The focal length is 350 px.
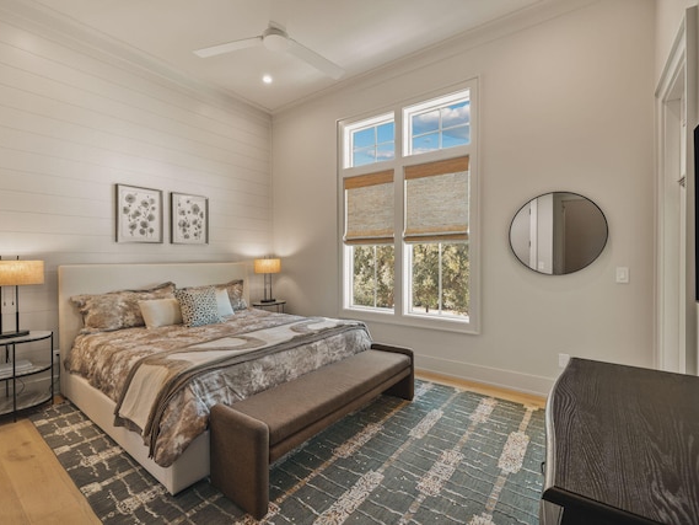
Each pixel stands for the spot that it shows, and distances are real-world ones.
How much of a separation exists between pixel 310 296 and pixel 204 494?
308 centimetres

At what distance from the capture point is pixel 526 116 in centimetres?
325

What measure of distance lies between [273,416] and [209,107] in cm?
409

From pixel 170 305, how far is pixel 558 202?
12.4 feet

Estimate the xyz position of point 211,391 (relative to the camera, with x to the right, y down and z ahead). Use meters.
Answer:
(-0.80, 0.75, 2.03)

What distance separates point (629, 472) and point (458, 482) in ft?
4.55

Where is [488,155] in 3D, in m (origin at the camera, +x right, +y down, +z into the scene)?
(1.35, -1.04, 3.44)

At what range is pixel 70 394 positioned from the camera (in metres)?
3.08

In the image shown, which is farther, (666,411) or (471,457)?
(471,457)

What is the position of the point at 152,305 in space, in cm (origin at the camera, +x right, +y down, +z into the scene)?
(-191, 42, 338)

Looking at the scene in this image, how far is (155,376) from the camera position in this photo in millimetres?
2082

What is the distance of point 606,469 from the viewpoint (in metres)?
0.88

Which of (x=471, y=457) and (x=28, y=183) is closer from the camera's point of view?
(x=471, y=457)

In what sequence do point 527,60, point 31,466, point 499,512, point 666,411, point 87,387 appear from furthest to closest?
point 527,60
point 87,387
point 31,466
point 499,512
point 666,411

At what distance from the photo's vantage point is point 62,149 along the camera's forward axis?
10.8 ft

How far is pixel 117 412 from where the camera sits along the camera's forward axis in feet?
7.31

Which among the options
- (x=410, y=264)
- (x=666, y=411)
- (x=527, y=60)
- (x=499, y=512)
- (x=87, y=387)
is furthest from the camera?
(x=410, y=264)

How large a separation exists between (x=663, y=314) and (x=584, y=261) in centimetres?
65

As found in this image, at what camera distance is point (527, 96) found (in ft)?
10.7

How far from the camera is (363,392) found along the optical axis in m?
2.53

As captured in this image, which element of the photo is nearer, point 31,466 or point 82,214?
point 31,466

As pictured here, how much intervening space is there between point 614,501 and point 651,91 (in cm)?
320

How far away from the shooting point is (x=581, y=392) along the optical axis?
1388 millimetres
